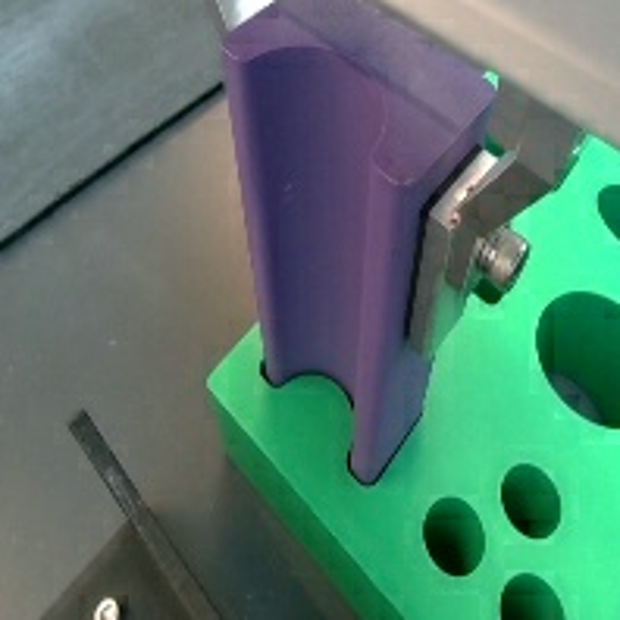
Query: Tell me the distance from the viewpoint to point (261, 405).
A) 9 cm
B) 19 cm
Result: B
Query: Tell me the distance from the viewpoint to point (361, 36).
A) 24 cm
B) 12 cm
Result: B
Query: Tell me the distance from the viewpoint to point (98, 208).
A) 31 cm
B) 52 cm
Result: A
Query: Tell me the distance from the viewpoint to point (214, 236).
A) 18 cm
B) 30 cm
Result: B
